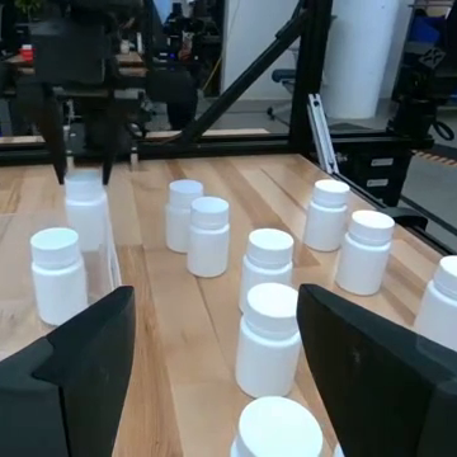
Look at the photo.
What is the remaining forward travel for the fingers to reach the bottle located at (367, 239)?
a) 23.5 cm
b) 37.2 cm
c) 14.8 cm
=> a
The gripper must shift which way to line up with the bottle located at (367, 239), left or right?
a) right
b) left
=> a
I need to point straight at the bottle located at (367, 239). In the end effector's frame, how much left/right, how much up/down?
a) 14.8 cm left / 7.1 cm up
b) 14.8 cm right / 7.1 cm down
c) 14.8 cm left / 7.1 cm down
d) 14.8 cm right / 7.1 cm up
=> b
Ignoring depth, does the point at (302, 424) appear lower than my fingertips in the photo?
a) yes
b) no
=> a
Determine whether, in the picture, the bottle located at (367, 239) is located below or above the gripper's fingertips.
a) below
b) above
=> b
